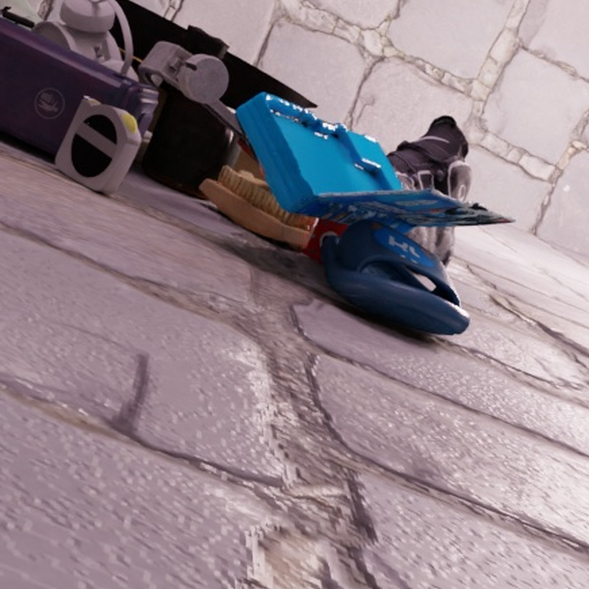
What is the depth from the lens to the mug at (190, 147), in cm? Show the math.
Edge pixels: (158, 107), (235, 154)
True size across the line of sight: about 8.3 cm
Size in the image = sqrt((235 - 158)^2 + (154 - 107)^2) = 90 px
Focal length: about 1240 px
Depth = focal length * true size / size in the image = 1240 * 8.3 / 90 = 114.4 cm
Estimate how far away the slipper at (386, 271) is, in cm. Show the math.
Edge pixels: (320, 256), (469, 316)
True size across the line of sight: about 11.9 cm
Size in the image = sqrt((469 - 320)^2 + (316 - 256)^2) = 161 px
Depth = focal length * true size / size in the image = 1240 * 11.9 / 161 = 91.7 cm
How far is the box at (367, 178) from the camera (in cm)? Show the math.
Edge pixels: (248, 100), (508, 222)
True size across the line of sight: about 22.3 cm
Size in the image = sqrt((508 - 248)^2 + (222 - 100)^2) = 287 px
Depth = focal length * true size / size in the image = 1240 * 22.3 / 287 = 96.3 cm
